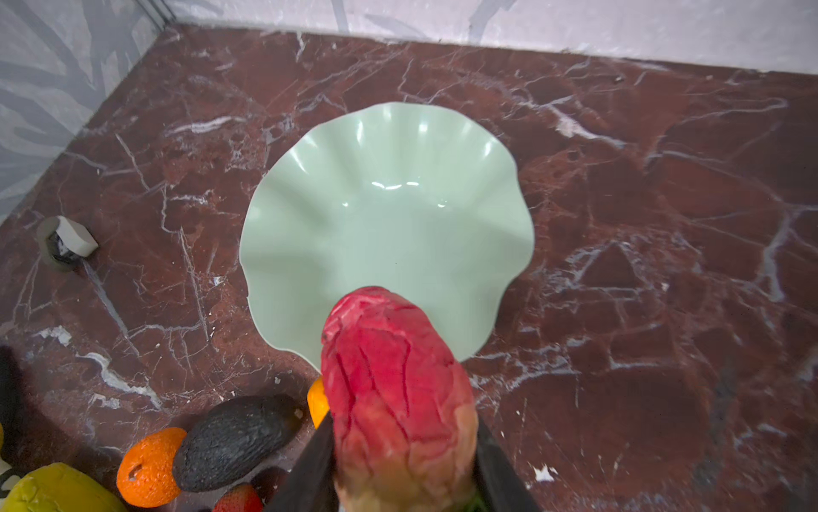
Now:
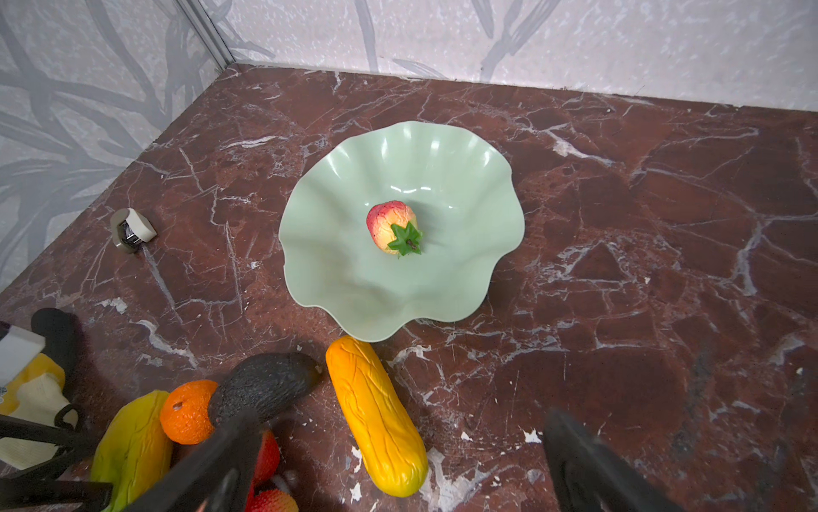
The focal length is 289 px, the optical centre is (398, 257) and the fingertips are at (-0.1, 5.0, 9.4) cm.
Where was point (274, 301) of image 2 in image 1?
[244, 324]
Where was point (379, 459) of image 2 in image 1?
out of view
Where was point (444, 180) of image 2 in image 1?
[434, 173]
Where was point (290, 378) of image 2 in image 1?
[264, 432]
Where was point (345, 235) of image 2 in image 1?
[321, 243]
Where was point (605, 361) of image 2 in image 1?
[620, 383]
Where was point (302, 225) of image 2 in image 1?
[266, 238]
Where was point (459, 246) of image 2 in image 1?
[455, 253]
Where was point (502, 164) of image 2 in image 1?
[504, 158]
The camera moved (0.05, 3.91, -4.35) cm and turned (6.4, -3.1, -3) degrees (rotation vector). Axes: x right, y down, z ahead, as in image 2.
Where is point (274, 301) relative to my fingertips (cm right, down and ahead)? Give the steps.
Match in image 1: (244, 324)
Lens distortion: small
Without the rotation = (244, 324) rotated by (-6.4, 3.1, 3) degrees = (255, 349)
Shift in y = 349 - 301 = 48 px
Pixels from centre = 349 - 257 = 92 px
Depth = (focal length * move down - pixels from centre * move ahead) / shift = (289 * 3.91 - 92 * (-4.35)) / 48 = (1129.99 - (-400.2)) / 48 = 1530.19 / 48 = 31.9 cm
Right of the camera: about -13.7 cm
Down from the camera: about 4.5 cm
From the fingertips = (right, down, depth) - fingertips = (-13.7, 4.5, 31.9) - (-0.1, 5.0, 9.4) = (-13.6, -0.5, 22.5) cm
Between the fingers? no
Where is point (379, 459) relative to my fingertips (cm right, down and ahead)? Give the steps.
Match in image 1: out of view, so can't triangulate
Depth by eye: about 20.0 cm
Right of the camera: about -1.3 cm
Down from the camera: about 13.1 cm
From the fingertips = (right, down, depth) - fingertips = (-1.3, 13.1, 20.0) - (-0.1, 5.0, 9.4) = (-1.2, 8.1, 10.6) cm
Between the fingers? no
